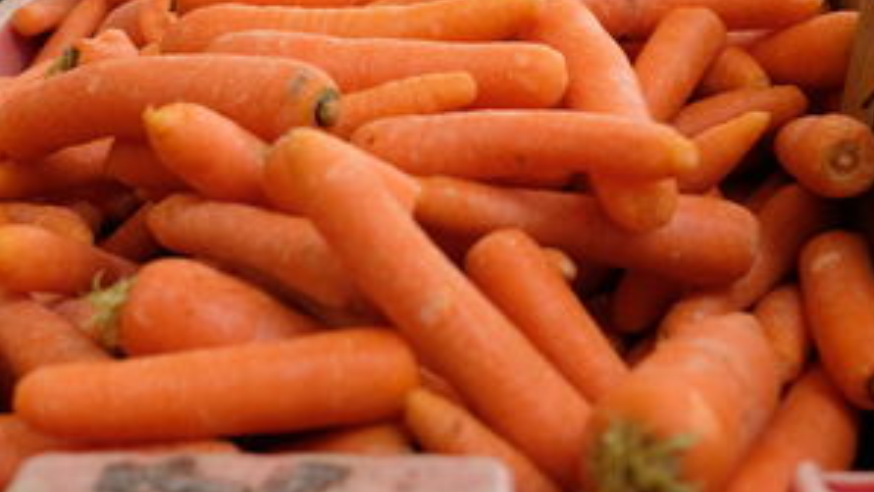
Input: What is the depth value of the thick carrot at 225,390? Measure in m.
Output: 0.633
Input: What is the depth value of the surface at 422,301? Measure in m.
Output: 0.638
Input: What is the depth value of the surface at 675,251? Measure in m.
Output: 0.699
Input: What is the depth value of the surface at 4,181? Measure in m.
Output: 0.811
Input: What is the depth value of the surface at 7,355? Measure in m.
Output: 0.687
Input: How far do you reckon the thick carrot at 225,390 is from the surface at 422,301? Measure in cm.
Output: 7.6
